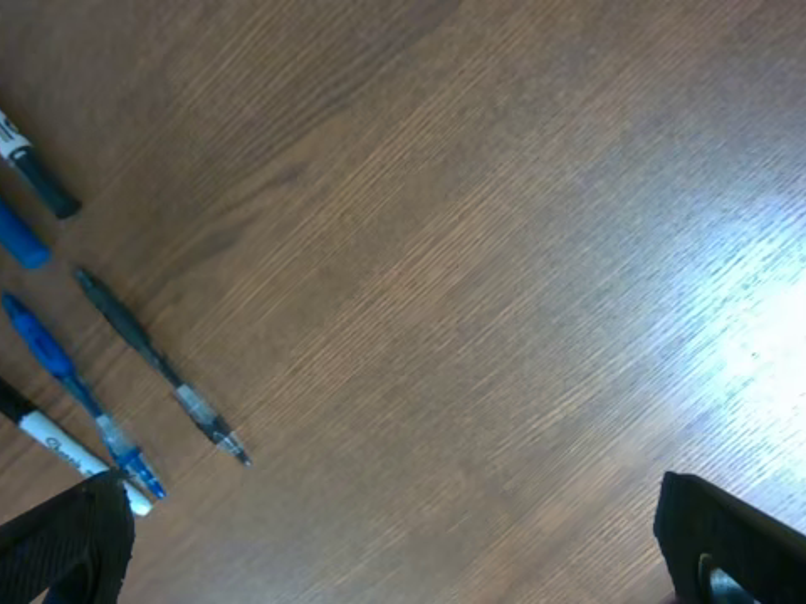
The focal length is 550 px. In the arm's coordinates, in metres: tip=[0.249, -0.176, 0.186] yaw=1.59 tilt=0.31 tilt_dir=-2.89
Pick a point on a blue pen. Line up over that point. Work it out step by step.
Blue pen: at (56, 361)
Going straight down, the gripper lands at: (429, 319)
Error right in the picture ~ -0.208 m
Error up in the picture ~ -0.026 m
Picture right, in the arm's axes = (cos(yaw), sin(yaw)) = (cos(1.59), sin(1.59)) = (-0.019, 1.000)
Picture up, in the arm's axes = (-sin(yaw), cos(yaw)) = (-1.000, -0.019)
Move = error right * picture right + error up * picture up = -0.208 * (-0.019, 1.000) + (-0.026) * (-1.000, -0.019) = (0.030, -0.208) m
Target = tip + move = (0.249, -0.176) + (0.030, -0.208) = (0.279, -0.384) m
Length of the move = sqrt(0.030**2 + (-0.208)**2) = 0.210 m
Lined up before moving (within 0.02 m)? 0.210 >= 0.02, so no
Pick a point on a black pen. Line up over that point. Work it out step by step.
Black pen: at (205, 416)
Going straight down, the gripper lands at: (429, 319)
Error right in the picture ~ -0.125 m
Error up in the picture ~ -0.058 m
Picture right, in the arm's axes = (cos(yaw), sin(yaw)) = (cos(1.59), sin(1.59)) = (-0.019, 1.000)
Picture up, in the arm's axes = (-sin(yaw), cos(yaw)) = (-1.000, -0.019)
Move = error right * picture right + error up * picture up = -0.125 * (-0.019, 1.000) + (-0.058) * (-1.000, -0.019) = (0.060, -0.124) m
Target = tip + move = (0.249, -0.176) + (0.060, -0.124) = (0.309, -0.300) m
Length of the move = sqrt(0.060**2 + (-0.124)**2) = 0.138 m
Lined up before moving (within 0.02 m)? 0.138 >= 0.02, so no
